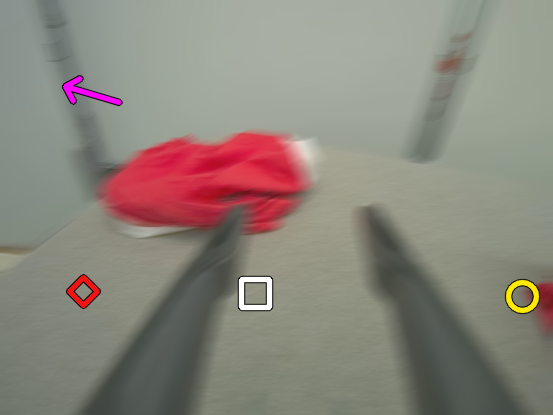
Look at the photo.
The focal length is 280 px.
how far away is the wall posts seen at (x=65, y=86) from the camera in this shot Approx. 0.627 m
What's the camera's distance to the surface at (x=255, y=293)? Approx. 0.222 m
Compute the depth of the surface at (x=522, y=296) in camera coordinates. Approx. 0.217 m
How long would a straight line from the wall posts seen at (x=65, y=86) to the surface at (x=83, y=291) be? Approx. 0.610 m
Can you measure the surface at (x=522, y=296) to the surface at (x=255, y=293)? Approx. 0.221 m
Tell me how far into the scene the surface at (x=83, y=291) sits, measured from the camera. Approx. 0.226 m
